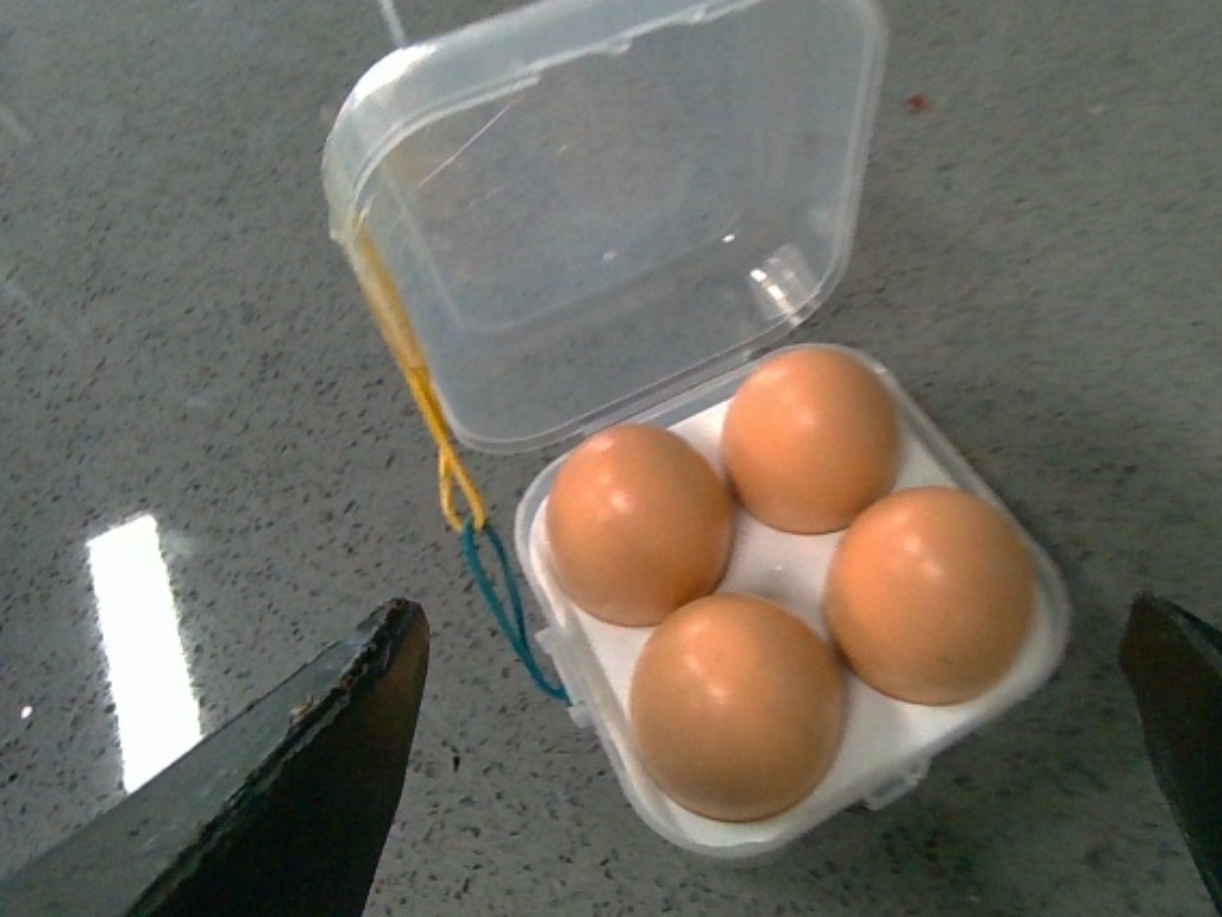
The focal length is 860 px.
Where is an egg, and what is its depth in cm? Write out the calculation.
Pixel: (933, 572)
Edge pixels: (896, 697), (964, 493)
Apparent size = √((964 − 896)² + (697 − 493)²) = 215 px
True size ≈ 4.3 cm
Distance from the camera = focal length × true size / apparent size = 860 × 4.3 / 215 = 17.2 cm
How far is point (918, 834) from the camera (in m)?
0.188
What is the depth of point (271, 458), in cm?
26.3
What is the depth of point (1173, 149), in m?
0.314
